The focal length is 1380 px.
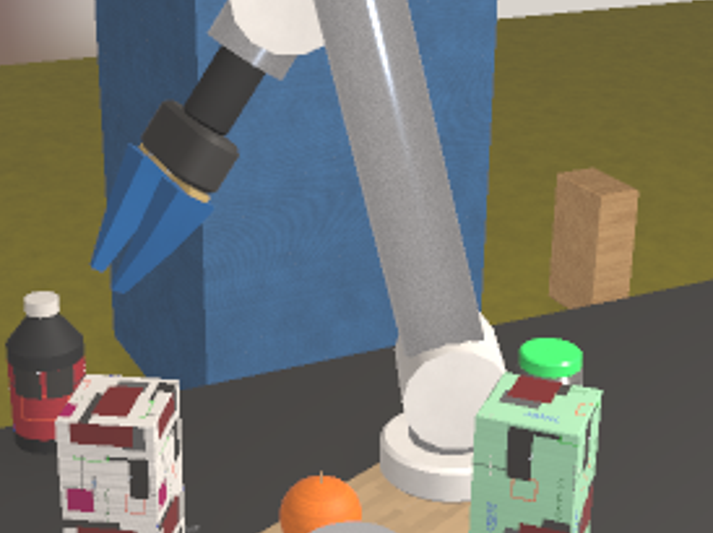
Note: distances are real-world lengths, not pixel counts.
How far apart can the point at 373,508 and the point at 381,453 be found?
2.43 inches

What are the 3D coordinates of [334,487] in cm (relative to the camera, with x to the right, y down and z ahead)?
(-1.8, 17.9, 111.9)

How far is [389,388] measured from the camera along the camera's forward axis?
1.410 meters

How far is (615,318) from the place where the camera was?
1577 mm

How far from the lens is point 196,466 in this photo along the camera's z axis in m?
1.264

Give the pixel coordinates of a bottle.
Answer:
[42,370]

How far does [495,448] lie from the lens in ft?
3.101

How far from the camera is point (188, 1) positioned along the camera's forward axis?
2.299 meters

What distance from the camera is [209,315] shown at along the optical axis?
249.1 cm

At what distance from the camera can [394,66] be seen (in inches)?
42.68

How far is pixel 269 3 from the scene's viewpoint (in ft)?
3.589

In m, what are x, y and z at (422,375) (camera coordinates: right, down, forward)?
(0.056, 0.093, 1.170)
